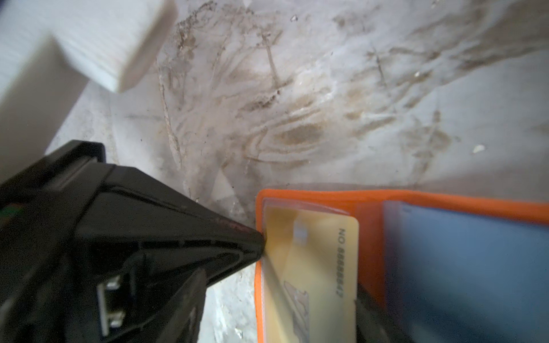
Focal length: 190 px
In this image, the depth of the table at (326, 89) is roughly 0.10 metres.
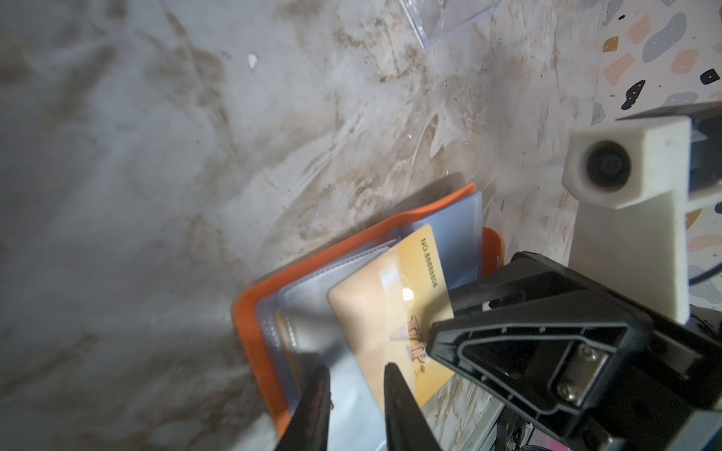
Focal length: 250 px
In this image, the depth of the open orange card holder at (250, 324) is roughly 0.08 metres.
